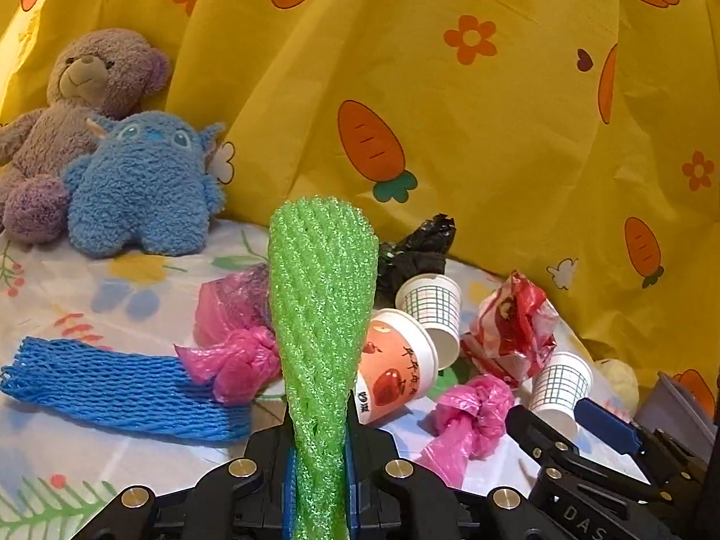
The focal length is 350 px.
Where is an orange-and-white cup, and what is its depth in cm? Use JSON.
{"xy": [397, 372], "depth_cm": 20.9}
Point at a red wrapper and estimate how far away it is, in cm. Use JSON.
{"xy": [508, 341], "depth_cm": 25.7}
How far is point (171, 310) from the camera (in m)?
0.285
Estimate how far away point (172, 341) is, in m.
0.256
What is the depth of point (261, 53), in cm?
35.5
